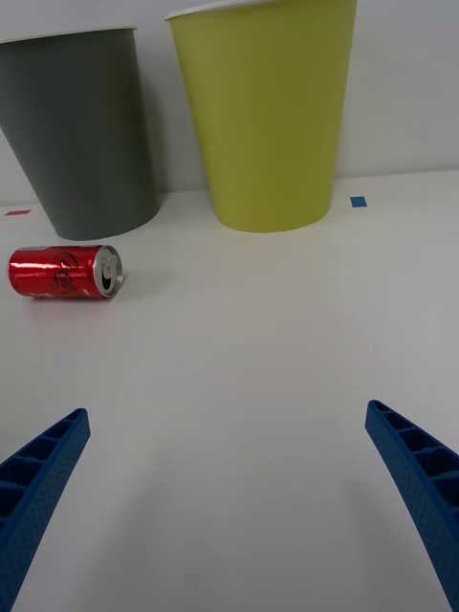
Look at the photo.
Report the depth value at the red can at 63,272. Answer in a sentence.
The camera is separated from the red can at 63,272 by 36.0cm.
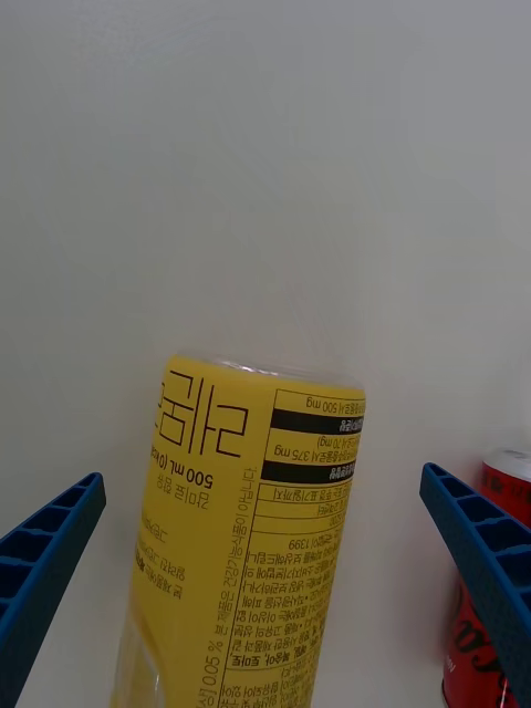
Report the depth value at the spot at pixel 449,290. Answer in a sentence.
The camera is separated from the spot at pixel 449,290 by 18.5cm.
